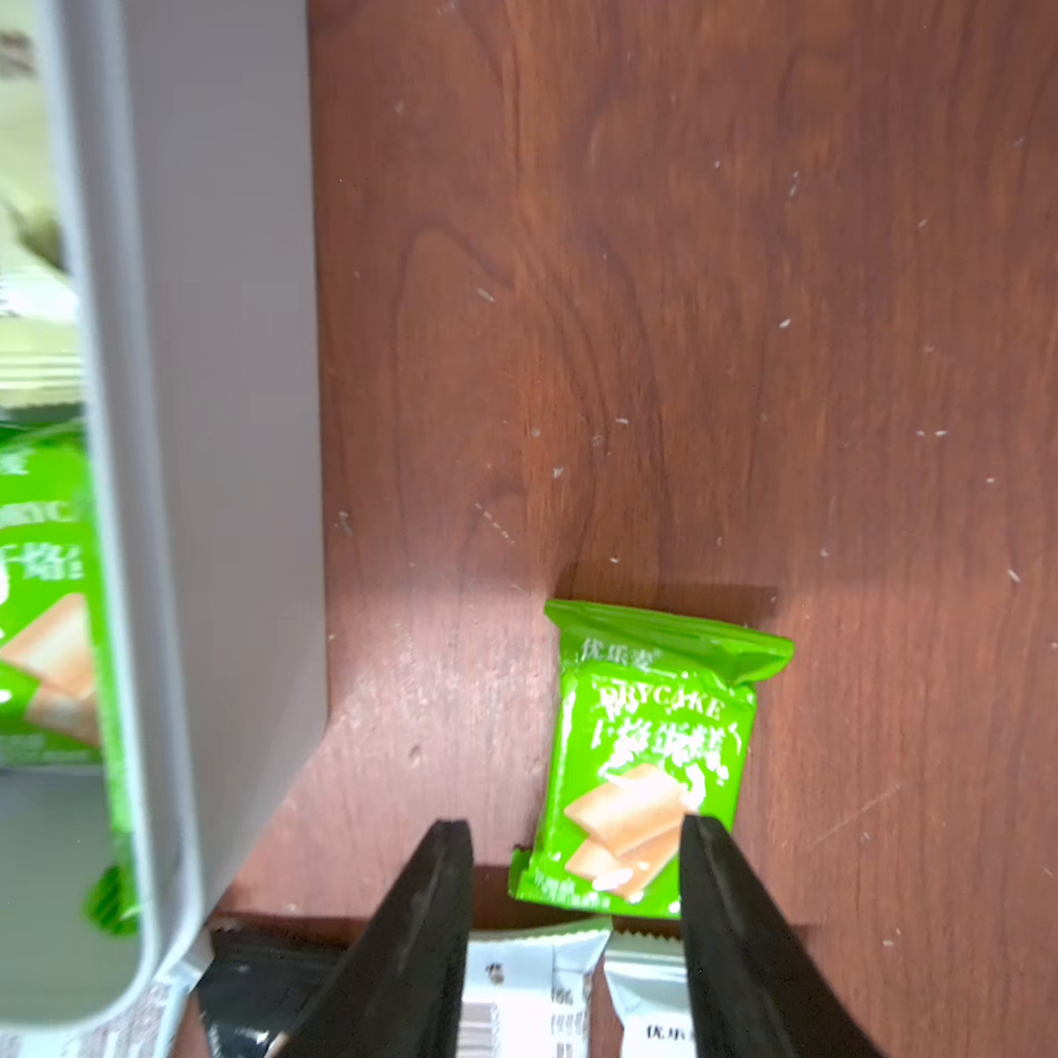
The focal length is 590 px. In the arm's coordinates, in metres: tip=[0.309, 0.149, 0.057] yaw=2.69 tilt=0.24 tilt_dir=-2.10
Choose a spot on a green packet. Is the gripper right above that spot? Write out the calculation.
Green packet: pixel (643, 762)
Going straight down, the gripper lands at: (587, 739)
Offset right in the picture ≈ 0.013 m
Offset up in the picture ≈ -0.006 m
Picture right, in the arm's axes = (cos(yaw), sin(yaw)) = (cos(2.69), sin(2.69)) = (-0.900, 0.436)
Picture up, in the arm's axes = (-sin(yaw), cos(yaw)) = (-0.436, -0.900)
Move = offset right · picture right + offset up · picture up = 0.013 · (-0.900, 0.436) + (-0.006) · (-0.436, -0.900) = (-0.009, 0.011) m
Goal = tip + move = (0.309, 0.149) + (-0.009, 0.011) = (0.300, 0.160) m
Distance to move = √((-0.009)² + 0.011²) = 0.014 m
Lined up (within 0.02 m)? 0.014 < 0.02, so yes
